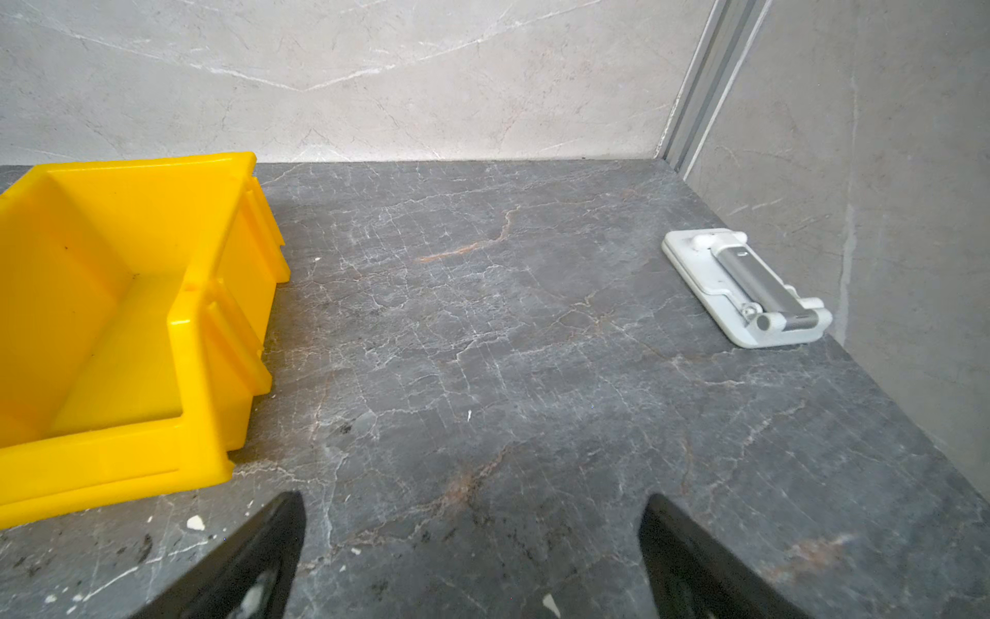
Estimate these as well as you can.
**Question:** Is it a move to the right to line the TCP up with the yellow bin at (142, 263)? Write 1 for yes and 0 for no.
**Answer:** 0

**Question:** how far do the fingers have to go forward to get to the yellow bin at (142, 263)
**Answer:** About 17.1 centimeters along the axis.

